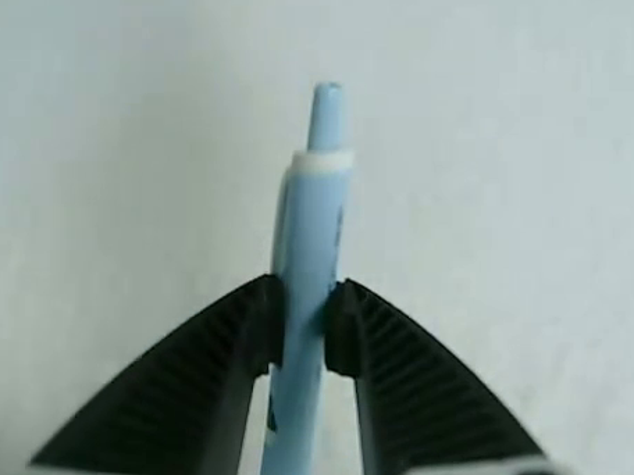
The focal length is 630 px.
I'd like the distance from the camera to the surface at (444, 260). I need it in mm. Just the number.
293

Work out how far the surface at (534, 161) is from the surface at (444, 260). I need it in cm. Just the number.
6.3

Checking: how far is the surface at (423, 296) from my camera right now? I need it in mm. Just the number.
293

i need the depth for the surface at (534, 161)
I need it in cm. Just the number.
29.3

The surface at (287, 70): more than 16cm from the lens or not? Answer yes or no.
yes

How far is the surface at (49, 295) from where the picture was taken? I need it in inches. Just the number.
13.0

